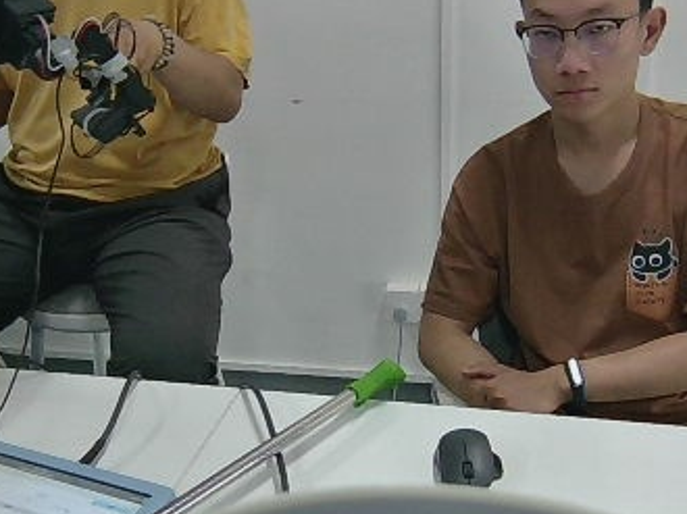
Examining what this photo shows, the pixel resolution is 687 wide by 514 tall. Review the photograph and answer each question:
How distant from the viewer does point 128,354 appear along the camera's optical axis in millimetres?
1385

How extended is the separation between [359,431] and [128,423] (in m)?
0.292

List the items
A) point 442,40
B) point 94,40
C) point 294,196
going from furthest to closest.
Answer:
1. point 294,196
2. point 442,40
3. point 94,40

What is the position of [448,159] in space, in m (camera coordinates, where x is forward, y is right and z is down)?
(2.367, 0.255, -0.237)

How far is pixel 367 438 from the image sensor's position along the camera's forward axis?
3.738 ft

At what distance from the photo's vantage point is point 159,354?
4.509ft

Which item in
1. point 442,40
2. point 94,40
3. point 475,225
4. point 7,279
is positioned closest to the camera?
point 94,40

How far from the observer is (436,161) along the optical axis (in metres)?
2.377

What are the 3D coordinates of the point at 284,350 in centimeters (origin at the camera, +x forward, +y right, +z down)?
(265.5, -16.5, 26.1)

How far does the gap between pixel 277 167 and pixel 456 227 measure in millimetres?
1036

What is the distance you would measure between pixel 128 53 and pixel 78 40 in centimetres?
25.4

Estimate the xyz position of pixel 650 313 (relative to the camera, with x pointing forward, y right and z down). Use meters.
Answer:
(1.388, 0.440, 0.081)

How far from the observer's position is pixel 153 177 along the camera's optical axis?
63.73 inches

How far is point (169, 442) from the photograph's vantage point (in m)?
1.145

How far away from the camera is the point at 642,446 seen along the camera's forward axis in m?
1.102

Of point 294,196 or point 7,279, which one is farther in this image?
point 294,196

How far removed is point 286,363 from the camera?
2668 millimetres

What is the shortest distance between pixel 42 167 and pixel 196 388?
0.566 meters

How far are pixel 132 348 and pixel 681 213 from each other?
803 millimetres

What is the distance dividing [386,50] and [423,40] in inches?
3.59

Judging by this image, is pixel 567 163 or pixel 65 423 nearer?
pixel 65 423

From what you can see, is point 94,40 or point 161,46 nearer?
point 94,40

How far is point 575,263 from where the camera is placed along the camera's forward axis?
142.5 cm
